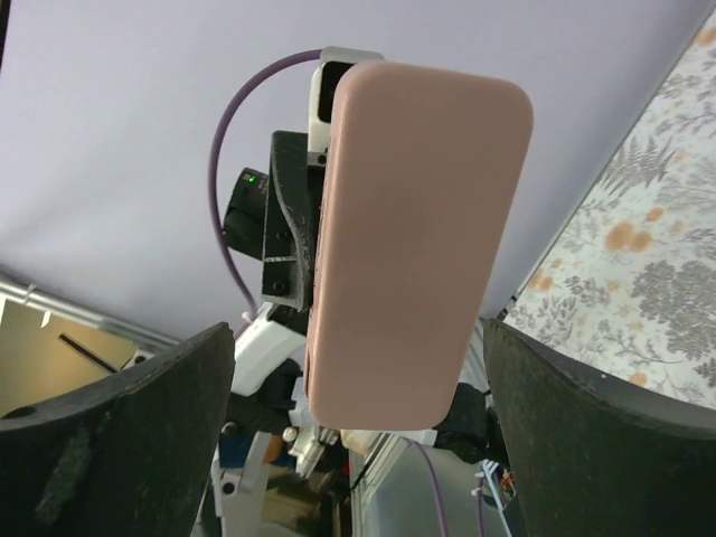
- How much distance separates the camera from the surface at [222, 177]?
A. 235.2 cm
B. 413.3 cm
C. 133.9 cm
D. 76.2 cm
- D
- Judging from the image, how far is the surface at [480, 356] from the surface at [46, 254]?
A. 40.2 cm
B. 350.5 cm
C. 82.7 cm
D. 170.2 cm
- C
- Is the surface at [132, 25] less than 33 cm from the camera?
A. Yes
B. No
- B
